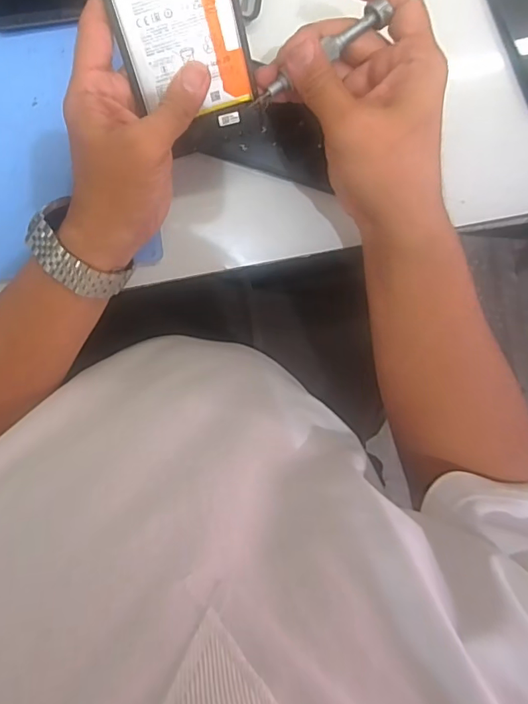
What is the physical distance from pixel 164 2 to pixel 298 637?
0.311 metres

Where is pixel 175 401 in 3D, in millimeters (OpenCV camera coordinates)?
(-65, 29, 341)

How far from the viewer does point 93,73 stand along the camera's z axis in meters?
0.239

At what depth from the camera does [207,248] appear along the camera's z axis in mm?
366

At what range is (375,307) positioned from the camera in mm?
366

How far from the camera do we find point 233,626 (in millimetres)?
213

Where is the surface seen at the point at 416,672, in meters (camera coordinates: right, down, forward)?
(0.053, 0.117, 0.229)

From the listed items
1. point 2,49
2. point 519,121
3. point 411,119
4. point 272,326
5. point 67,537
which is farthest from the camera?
point 272,326

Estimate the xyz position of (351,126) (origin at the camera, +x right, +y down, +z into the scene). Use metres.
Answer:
(0.045, -0.126, 0.258)

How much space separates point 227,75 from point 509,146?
24.6 cm

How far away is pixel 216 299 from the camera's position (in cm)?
54.4

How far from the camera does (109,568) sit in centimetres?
21.7

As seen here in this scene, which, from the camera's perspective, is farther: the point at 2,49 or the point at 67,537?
the point at 2,49

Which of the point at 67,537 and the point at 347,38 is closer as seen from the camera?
the point at 67,537

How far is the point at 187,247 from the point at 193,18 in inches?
6.34

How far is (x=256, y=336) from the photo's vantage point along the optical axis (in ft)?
1.840

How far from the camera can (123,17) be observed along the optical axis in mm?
234

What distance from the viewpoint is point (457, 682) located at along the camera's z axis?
0.230 meters

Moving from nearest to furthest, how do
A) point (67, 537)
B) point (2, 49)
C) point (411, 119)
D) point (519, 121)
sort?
point (67, 537)
point (411, 119)
point (2, 49)
point (519, 121)

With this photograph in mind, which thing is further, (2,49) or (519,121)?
(519,121)

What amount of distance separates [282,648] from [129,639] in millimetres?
59

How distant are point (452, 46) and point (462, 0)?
1.31 inches

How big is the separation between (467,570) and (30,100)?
394mm
